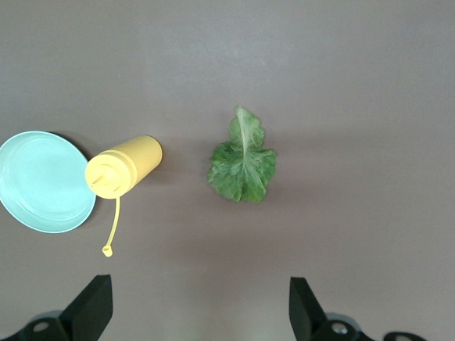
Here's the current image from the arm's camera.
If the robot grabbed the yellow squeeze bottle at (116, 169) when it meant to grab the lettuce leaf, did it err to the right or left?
left
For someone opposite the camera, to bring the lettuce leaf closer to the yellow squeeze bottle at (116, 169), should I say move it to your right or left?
right
